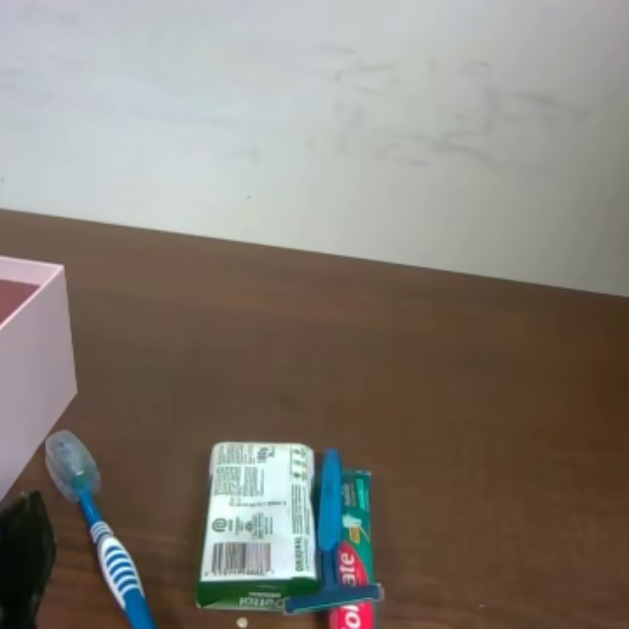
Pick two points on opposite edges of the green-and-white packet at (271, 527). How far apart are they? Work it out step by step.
Real size ≈ 5.0 cm
Opposite edges: (205, 527), (315, 527)
Size in the image = 315 - 205 = 110 px
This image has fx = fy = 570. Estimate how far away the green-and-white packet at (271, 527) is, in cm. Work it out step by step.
Depth = focal length × real size / size in the image = 570 × 5.0 / 110 = 25.9 cm
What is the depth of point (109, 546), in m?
0.259
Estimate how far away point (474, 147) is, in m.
0.567
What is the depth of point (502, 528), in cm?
31.9
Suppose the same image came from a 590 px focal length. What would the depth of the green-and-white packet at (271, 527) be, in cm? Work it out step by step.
Depth = focal length × real size / size in the image = 590 × 5.0 / 110 = 26.8 cm
